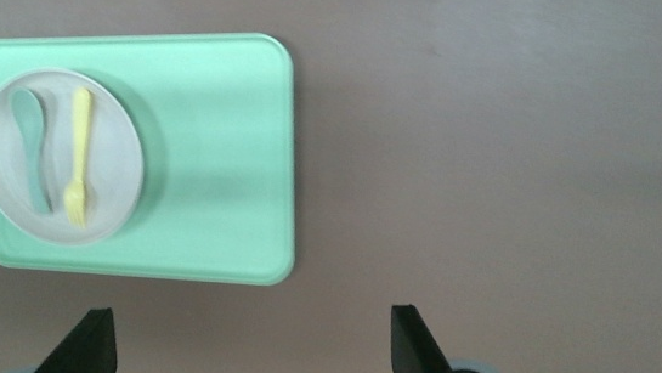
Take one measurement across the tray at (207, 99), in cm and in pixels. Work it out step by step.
Physical size: about 27.1 cm
Edges: (126, 37), (126, 275)
Size in pixels = 275 - 37 = 238 px
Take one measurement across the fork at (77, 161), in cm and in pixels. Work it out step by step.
Physical size: about 15.6 cm
Edges: (74, 223), (81, 86)
Size in pixels = sqrt((81 - 74)^2 + (223 - 86)^2) = 137 px
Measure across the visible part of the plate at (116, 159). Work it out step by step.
Physical size: about 19.6 cm
Edges: (60, 69), (60, 243)
Size in pixels = 243 - 69 = 174 px
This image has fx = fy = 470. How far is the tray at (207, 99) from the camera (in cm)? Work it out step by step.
Distance from the camera = focal length * physical size / size in pixels = 470 * 27.1 / 238 = 53.5 cm
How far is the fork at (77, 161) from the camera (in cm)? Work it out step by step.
Distance from the camera = focal length * physical size / size in pixels = 470 * 15.6 / 137 = 53.5 cm
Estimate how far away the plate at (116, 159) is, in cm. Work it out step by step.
Distance from the camera = focal length * physical size / size in pixels = 470 * 19.6 / 174 = 52.9 cm
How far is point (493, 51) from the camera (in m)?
0.444
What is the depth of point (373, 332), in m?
0.512
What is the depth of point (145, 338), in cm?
56.1
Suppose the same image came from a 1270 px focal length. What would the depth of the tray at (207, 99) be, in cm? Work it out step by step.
Distance from the camera = focal length * physical size / size in pixels = 1270 * 27.1 / 238 = 144.6 cm
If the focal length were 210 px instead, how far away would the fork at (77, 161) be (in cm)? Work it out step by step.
Distance from the camera = focal length * physical size / size in pixels = 210 * 15.6 / 137 = 23.9 cm
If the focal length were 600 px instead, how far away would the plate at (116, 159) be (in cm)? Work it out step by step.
Distance from the camera = focal length * physical size / size in pixels = 600 * 19.6 / 174 = 67.6 cm
